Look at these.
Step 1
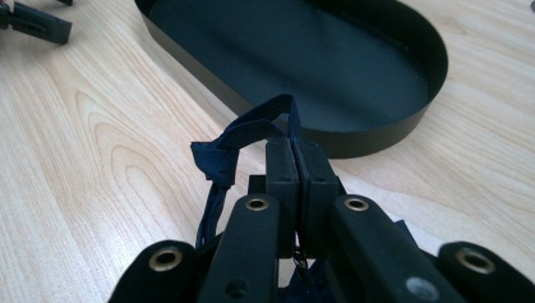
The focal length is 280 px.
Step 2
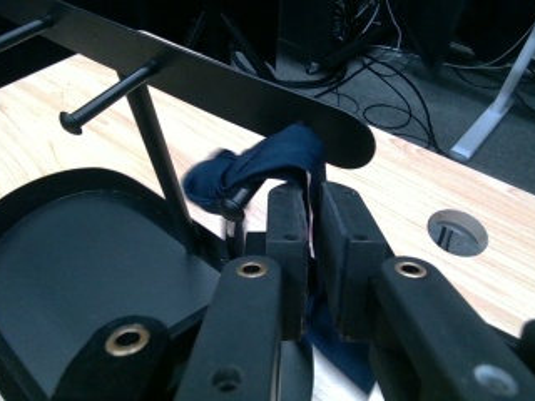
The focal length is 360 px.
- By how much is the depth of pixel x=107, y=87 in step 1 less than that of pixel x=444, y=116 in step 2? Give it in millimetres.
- 1203 mm.
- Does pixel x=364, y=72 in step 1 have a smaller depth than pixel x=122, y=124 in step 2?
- Yes.
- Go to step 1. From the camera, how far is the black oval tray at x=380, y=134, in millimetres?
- 160 mm.
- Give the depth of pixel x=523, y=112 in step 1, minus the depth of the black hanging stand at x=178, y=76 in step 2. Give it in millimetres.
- 53 mm.
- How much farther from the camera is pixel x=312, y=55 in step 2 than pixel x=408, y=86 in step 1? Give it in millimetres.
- 1323 mm.
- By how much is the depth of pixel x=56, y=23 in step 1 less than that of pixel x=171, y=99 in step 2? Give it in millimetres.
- 203 mm.
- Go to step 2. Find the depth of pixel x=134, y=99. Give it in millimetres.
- 183 mm.
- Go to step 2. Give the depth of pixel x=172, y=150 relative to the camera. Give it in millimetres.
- 387 mm.
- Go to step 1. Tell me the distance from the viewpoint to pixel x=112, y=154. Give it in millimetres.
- 192 mm.
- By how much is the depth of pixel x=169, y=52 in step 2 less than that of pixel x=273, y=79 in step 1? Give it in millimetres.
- 87 mm.
